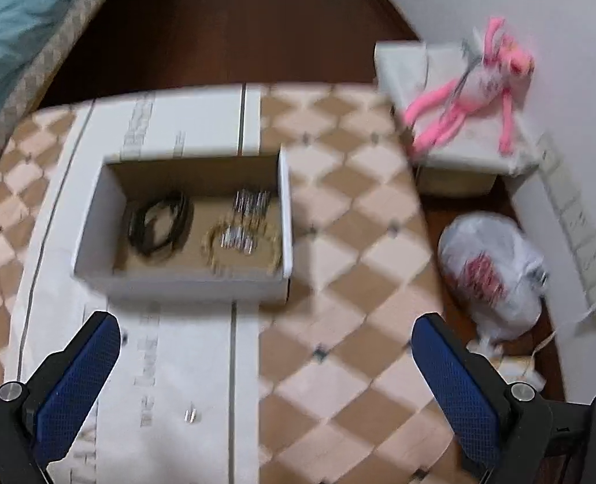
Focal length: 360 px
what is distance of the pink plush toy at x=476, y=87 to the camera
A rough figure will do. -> 718mm.
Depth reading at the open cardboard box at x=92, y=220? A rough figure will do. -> 282mm.
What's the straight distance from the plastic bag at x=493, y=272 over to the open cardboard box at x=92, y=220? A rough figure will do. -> 666mm.
